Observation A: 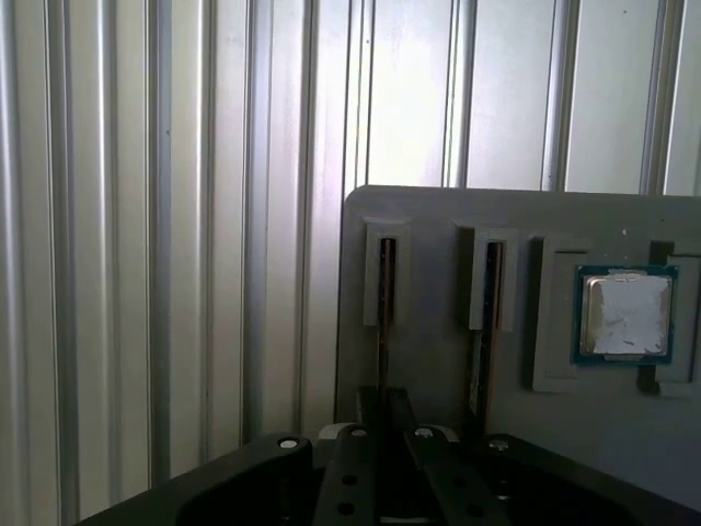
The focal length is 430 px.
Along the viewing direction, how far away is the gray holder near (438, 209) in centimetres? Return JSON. {"result_cm": 16.4}
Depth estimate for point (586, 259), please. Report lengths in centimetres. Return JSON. {"result_cm": 16.1}
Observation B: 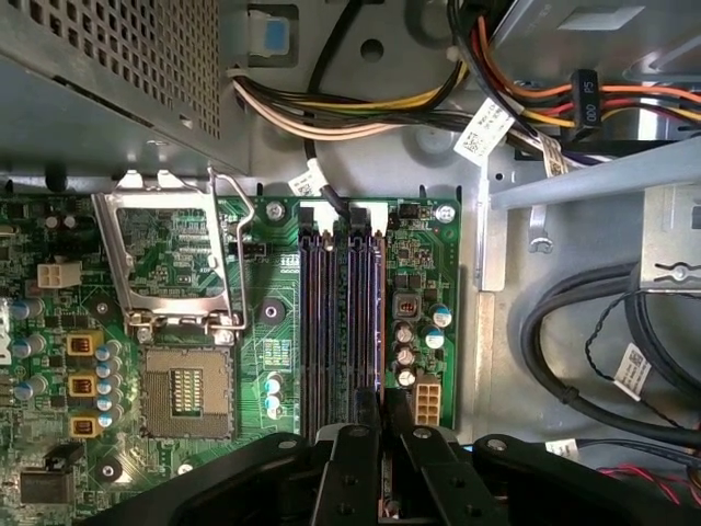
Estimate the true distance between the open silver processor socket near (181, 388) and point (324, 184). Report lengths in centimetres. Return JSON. {"result_cm": 11.0}
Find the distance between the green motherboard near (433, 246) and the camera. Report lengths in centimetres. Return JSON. {"result_cm": 18.6}
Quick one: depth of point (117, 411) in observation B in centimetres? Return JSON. {"result_cm": 19.2}
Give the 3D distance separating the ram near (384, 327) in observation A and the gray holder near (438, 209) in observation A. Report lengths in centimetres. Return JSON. {"result_cm": 4.9}
